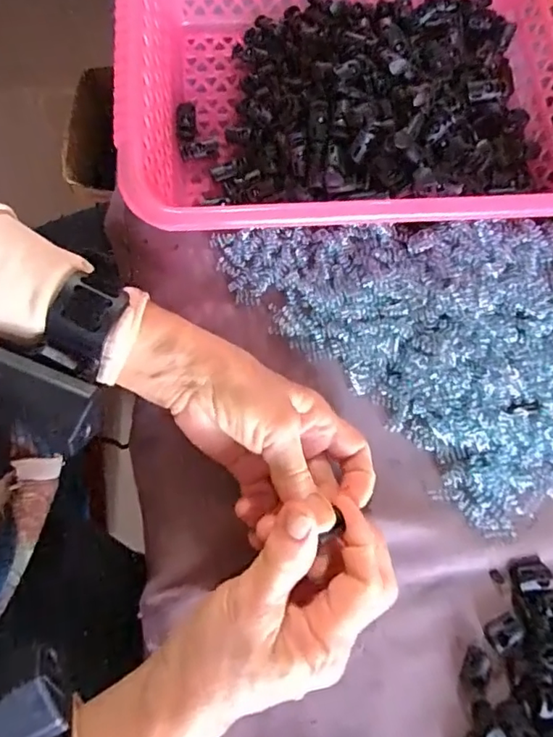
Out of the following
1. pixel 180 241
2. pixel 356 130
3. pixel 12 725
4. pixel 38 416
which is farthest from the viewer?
pixel 38 416

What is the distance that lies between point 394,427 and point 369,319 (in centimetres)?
6.8

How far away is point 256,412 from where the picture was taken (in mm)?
282

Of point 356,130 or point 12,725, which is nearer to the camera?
point 12,725

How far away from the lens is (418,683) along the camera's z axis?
1.151 ft

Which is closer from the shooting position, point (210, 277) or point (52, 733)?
point (52, 733)

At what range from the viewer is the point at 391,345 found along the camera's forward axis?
346 mm

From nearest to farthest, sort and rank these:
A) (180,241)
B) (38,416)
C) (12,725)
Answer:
(12,725) → (180,241) → (38,416)

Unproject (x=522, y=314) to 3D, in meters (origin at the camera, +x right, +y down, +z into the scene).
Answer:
(0.150, -0.040, 0.349)

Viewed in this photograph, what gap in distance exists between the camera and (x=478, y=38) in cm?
37.1

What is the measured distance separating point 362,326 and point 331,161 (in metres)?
0.105

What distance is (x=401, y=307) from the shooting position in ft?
1.121

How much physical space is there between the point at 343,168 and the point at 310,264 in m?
0.068

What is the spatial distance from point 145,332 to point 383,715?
0.244 meters

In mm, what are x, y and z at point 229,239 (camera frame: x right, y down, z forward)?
(-33, -90, 346)

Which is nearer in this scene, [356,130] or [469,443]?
[356,130]

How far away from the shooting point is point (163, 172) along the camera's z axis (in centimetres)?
32.5

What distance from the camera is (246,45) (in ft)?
1.155

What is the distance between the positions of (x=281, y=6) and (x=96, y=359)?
29.4 centimetres

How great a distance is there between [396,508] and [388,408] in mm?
56

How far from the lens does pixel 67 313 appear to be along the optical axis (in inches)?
10.97

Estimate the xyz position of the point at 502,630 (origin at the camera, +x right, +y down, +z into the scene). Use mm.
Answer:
(121, 135, 356)

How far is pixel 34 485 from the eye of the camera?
1.248ft
